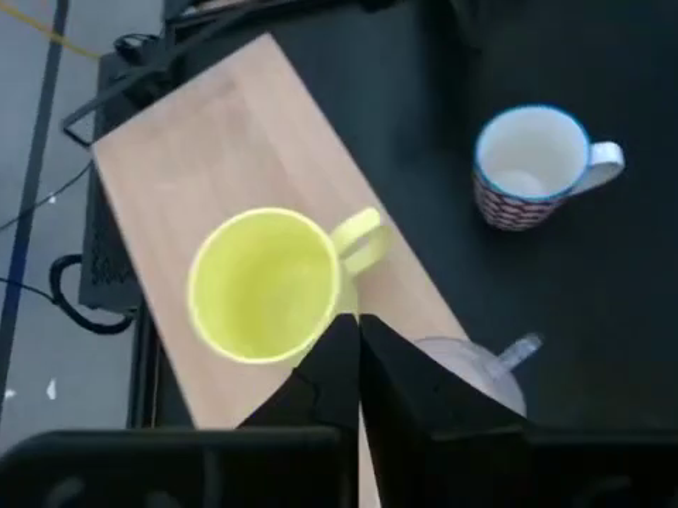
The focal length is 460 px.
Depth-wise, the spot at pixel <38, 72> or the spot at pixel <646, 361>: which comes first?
The spot at pixel <646, 361>.
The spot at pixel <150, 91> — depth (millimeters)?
593 millimetres.
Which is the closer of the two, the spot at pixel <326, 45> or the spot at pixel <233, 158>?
The spot at pixel <233, 158>.
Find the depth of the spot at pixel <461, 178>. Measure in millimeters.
478 millimetres.
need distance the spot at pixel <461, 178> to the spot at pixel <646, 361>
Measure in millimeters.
232 millimetres.
